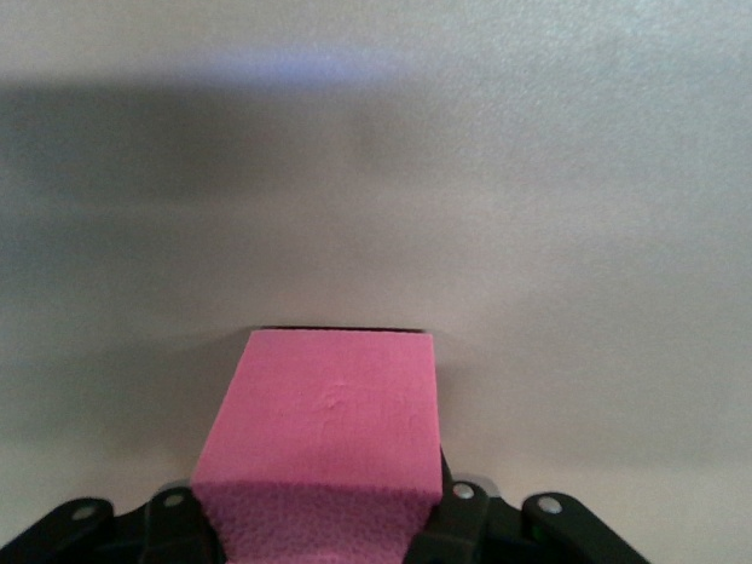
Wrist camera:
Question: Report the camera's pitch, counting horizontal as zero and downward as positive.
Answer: 65 degrees

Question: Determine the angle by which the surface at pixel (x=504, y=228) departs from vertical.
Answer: 90 degrees

